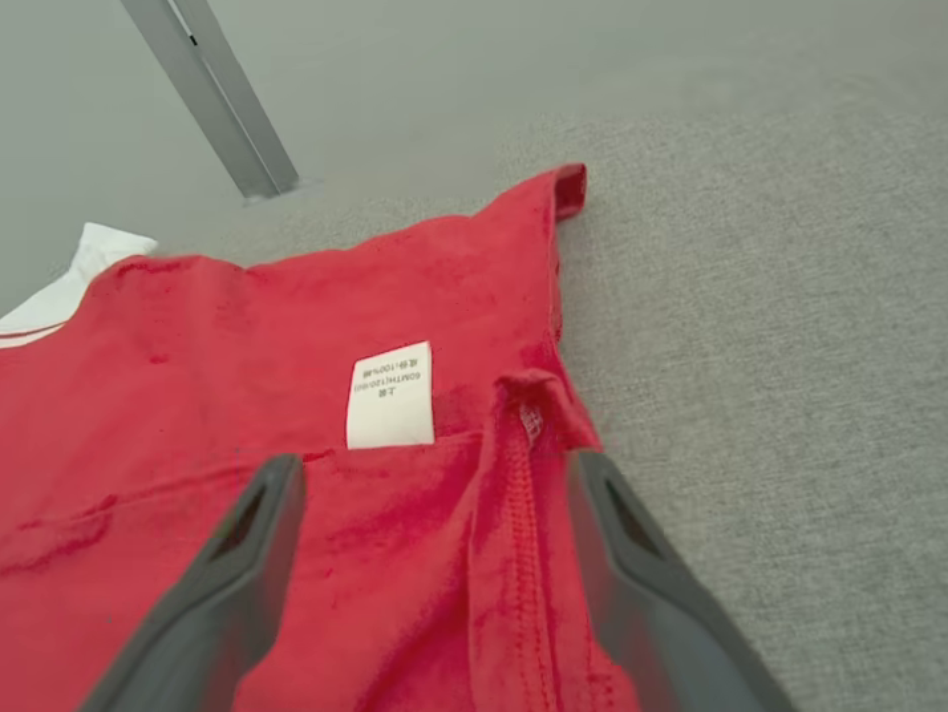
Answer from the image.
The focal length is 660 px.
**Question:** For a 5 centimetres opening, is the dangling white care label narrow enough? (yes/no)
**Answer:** yes

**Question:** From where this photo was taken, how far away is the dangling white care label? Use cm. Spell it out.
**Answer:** twenty centimetres

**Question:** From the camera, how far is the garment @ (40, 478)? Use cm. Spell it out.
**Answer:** twenty-seven centimetres

